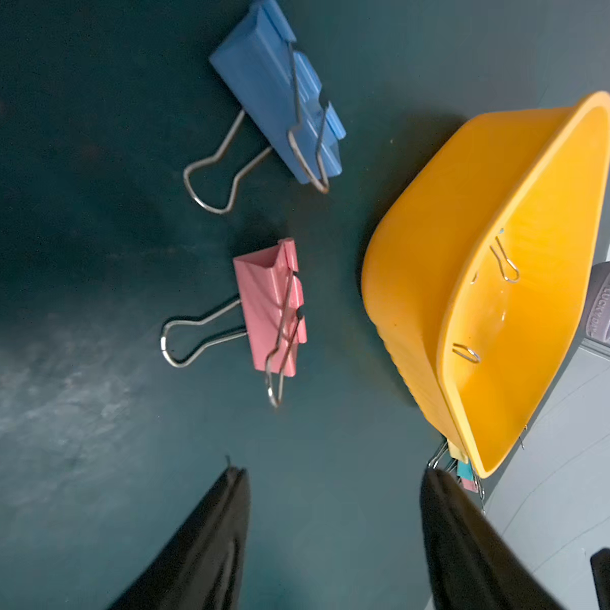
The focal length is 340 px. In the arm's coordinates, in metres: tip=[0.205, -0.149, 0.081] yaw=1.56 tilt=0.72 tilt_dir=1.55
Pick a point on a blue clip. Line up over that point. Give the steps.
Blue clip: pixel (276, 89)
Spot straight below the gripper: (221, 358)
Offset right in the picture ~ 0.028 m
Offset up in the picture ~ 0.093 m
Picture right, in the arm's axes = (cos(yaw), sin(yaw)) = (cos(1.56), sin(1.56)) = (0.011, 1.000)
Picture up, in the arm's axes = (-sin(yaw), cos(yaw)) = (-1.000, 0.011)
Move = offset right * picture right + offset up * picture up = 0.028 * (0.011, 1.000) + 0.093 * (-1.000, 0.011) = (-0.093, 0.029) m
New position = tip + move = (0.205, -0.149) + (-0.093, 0.029) = (0.112, -0.120) m
Length of the move = sqrt((-0.093)**2 + 0.029**2) = 0.097 m
Lined up to begin with (within 0.02 m)? 0.097 >= 0.02, so no
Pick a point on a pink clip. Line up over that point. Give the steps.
Pink clip: pixel (271, 306)
Spot straight below the gripper: (221, 358)
Offset right in the picture ~ 0.019 m
Offset up in the picture ~ 0.022 m
Picture right, in the arm's axes = (cos(yaw), sin(yaw)) = (cos(1.56), sin(1.56)) = (0.011, 1.000)
Picture up, in the arm's axes = (-sin(yaw), cos(yaw)) = (-1.000, 0.011)
Move = offset right * picture right + offset up * picture up = 0.019 * (0.011, 1.000) + 0.022 * (-1.000, 0.011) = (-0.022, 0.019) m
New position = tip + move = (0.205, -0.149) + (-0.022, 0.019) = (0.183, -0.130) m
Length of the move = sqrt((-0.022)**2 + 0.019**2) = 0.029 m
Lined up to begin with (within 0.02 m)? 0.029 >= 0.02, so no
